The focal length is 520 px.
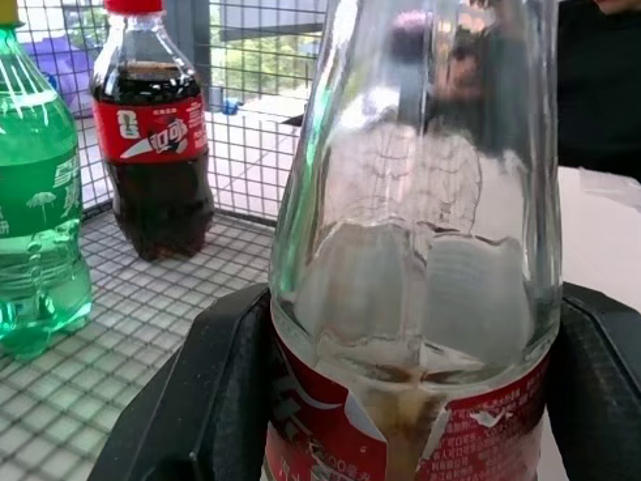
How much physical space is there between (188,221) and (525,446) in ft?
0.923

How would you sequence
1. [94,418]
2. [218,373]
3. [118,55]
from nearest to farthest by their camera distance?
1. [218,373]
2. [94,418]
3. [118,55]

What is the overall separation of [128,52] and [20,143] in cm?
9.6

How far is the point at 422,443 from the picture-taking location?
0.069m

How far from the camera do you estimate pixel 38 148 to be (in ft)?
0.703

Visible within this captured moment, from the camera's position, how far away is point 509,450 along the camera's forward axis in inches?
2.92

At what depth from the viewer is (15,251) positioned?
222 mm

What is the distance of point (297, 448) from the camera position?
0.079 meters

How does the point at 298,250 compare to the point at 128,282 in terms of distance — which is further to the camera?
the point at 128,282

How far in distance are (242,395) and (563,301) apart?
51mm

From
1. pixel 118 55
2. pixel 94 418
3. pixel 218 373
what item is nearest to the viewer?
pixel 218 373

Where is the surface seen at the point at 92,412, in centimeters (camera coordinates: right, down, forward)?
(-9.6, 7.3, 22.2)

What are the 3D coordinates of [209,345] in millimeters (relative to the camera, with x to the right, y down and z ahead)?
(-16, 15, 75)

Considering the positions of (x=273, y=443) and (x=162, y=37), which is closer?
(x=273, y=443)

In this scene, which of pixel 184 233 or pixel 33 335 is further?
pixel 184 233

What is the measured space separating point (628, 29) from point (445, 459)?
0.965m

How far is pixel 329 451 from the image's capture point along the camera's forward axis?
75 millimetres

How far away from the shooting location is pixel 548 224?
7.2cm

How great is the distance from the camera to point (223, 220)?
0.393 meters

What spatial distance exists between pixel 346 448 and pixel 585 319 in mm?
40

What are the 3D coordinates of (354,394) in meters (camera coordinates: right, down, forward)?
(0.005, 0.021, 0.070)

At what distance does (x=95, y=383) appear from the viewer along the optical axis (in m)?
0.238

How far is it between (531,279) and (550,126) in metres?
0.022
